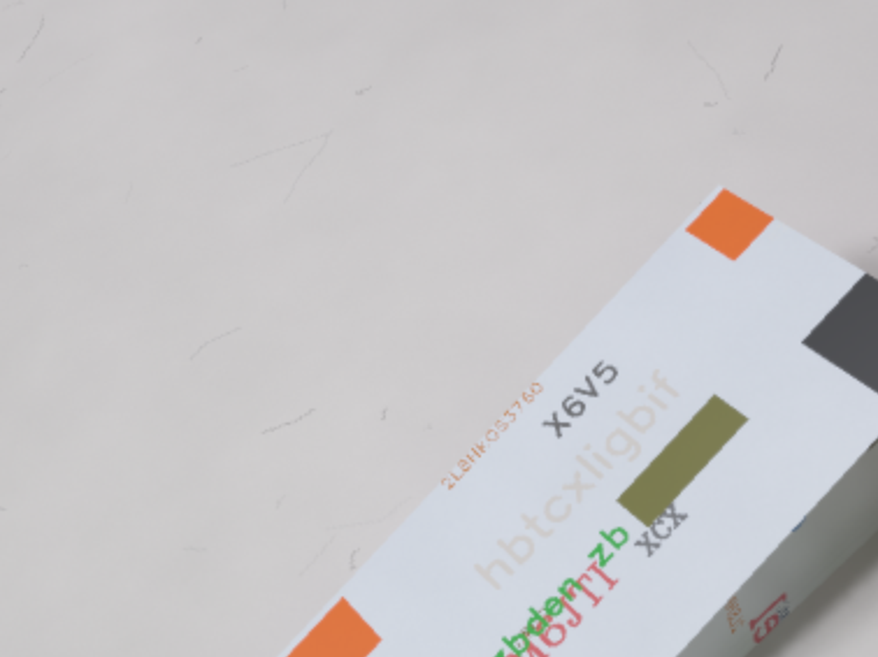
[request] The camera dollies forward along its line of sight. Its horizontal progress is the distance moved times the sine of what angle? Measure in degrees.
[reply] 43 deg
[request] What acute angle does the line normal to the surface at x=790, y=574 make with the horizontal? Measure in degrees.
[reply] 0 deg
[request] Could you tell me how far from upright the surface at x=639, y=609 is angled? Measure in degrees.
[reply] 80 deg
